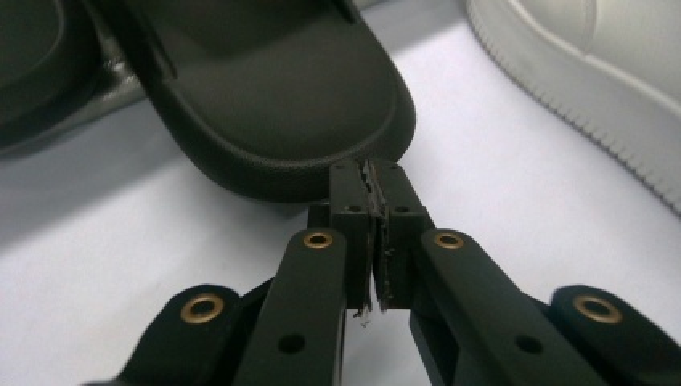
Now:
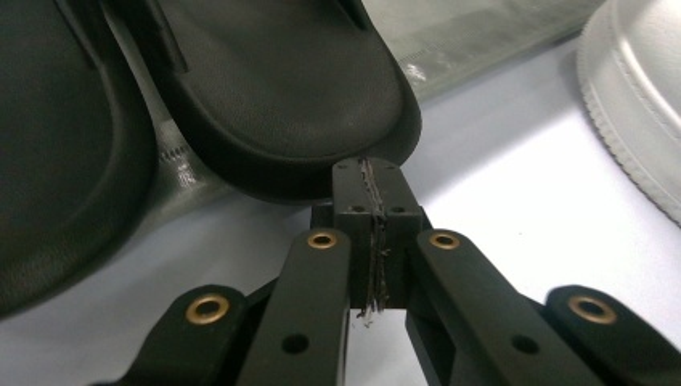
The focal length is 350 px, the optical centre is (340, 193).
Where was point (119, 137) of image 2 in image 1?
[64, 26]
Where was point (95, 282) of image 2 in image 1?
[57, 150]
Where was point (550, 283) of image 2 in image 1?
[425, 137]
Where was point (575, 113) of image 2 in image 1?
[461, 23]
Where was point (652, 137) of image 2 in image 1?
[509, 28]
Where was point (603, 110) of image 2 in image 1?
[479, 16]
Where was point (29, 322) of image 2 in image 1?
[6, 176]
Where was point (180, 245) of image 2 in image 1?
[126, 124]
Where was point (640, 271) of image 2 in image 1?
[498, 127]
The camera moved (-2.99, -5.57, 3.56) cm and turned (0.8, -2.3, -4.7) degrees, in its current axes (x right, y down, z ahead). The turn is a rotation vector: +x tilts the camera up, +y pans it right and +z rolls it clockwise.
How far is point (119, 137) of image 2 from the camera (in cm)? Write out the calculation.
In image 1: (64, 26)
Lens distortion: small
Corrected for the turn = (64, 26) rotated by (-0.8, 2.3, 4.7) degrees = (102, 16)
Disparity in y = 16 - 137 = -121 px
Pixels from centre = 16 - 193 = -177 px
Depth = (focal length * move down - pixels from centre * move ahead) / disparity = (350 * (-5.57) - (-177) * 3.56) / (-121) = (-1949.5 - (-630.12)) / (-121) = -1319.38 / (-121) = 10.9 cm
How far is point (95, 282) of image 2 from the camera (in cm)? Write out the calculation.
In image 1: (57, 150)
Lens distortion: small
Corrected for the turn = (57, 150) rotated by (-0.8, 2.3, 4.7) degrees = (84, 134)
Disparity in y = 134 - 282 = -148 px
Pixels from centre = 134 - 193 = -59 px
Depth = (focal length * move down - pixels from centre * move ahead) / disparity = (350 * (-5.57) - (-59) * 3.56) / (-148) = (-1949.5 - (-210.04)) / (-148) = -1739.46 / (-148) = 11.8 cm
